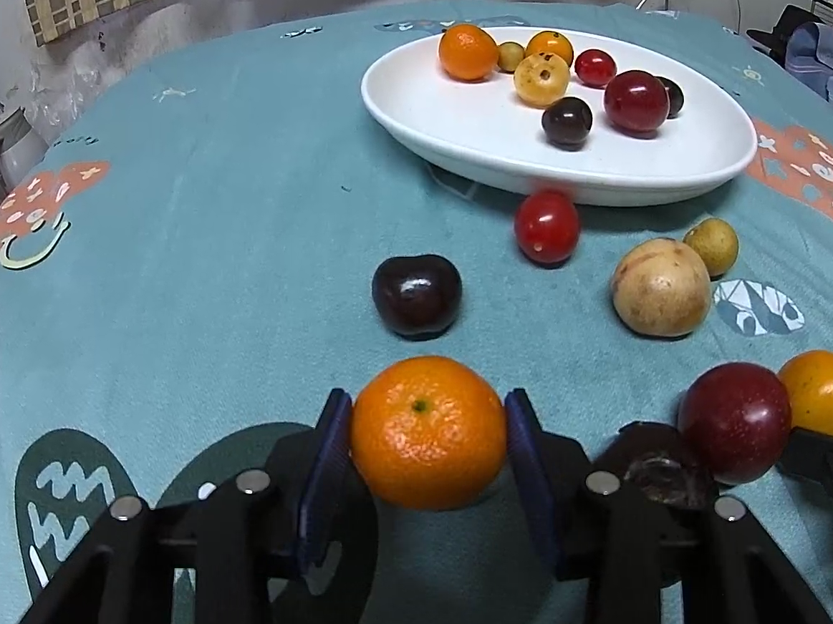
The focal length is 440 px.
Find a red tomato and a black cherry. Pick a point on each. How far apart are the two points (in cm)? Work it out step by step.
Red tomato: at (546, 227), depth ≈ 16.9 cm
Black cherry: at (417, 295), depth ≈ 15.0 cm
Gap in the image plane ≈ 5.7 cm
Depth gap = 16.9 - 15.0 = 1.9 cm
Straight-line distance = sqrt(gap in the image plane^2 + depth gap^2) = sqrt(5.7^2 + 1.9^2) = 6.0 cm
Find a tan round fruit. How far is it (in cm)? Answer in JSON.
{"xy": [660, 286], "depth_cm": 13.9}
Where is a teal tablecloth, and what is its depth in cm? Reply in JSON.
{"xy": [197, 205], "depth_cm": 22.4}
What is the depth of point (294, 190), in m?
0.227
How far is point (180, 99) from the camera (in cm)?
34.5
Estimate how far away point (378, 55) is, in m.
0.357
